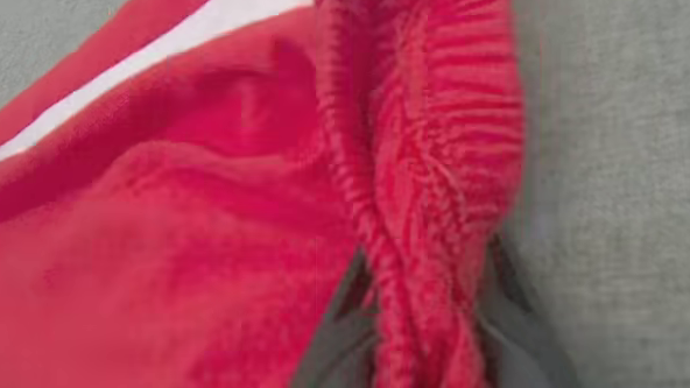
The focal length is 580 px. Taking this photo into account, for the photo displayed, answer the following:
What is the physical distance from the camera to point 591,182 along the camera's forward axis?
3.82 inches

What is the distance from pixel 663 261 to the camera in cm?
8.6

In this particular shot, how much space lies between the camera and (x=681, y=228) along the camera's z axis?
0.280ft

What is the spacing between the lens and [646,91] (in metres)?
0.097

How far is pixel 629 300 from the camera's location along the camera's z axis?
0.285 ft

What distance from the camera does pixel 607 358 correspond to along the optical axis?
86 millimetres

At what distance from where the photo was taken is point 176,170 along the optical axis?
14.6cm
